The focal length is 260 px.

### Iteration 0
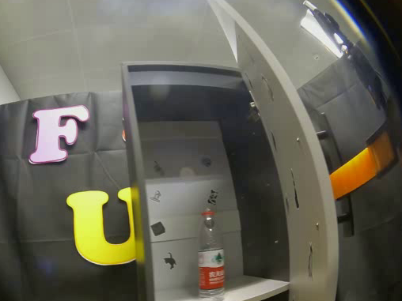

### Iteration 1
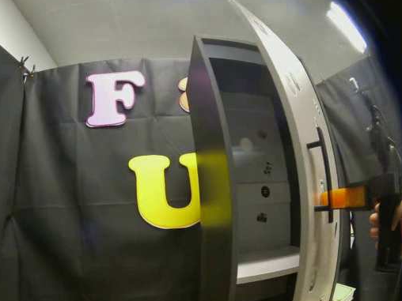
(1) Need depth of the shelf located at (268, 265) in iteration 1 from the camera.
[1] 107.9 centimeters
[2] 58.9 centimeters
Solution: [2] 58.9 centimeters
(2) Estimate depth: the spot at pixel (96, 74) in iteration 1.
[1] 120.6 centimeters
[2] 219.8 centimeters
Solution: [1] 120.6 centimeters
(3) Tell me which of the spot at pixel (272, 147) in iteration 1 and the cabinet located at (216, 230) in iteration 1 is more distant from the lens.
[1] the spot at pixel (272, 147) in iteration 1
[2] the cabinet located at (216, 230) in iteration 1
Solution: [1] the spot at pixel (272, 147) in iteration 1
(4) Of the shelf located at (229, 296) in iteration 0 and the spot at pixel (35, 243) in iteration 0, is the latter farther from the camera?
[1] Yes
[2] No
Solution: [1] Yes
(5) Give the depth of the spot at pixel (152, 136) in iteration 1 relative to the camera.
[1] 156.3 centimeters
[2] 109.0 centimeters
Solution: [2] 109.0 centimeters
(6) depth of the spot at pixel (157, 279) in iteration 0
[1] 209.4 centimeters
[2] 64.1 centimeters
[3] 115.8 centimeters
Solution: [2] 64.1 centimeters
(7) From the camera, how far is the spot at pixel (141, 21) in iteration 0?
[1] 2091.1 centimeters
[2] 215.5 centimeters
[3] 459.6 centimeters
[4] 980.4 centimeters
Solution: [2] 215.5 centimeters
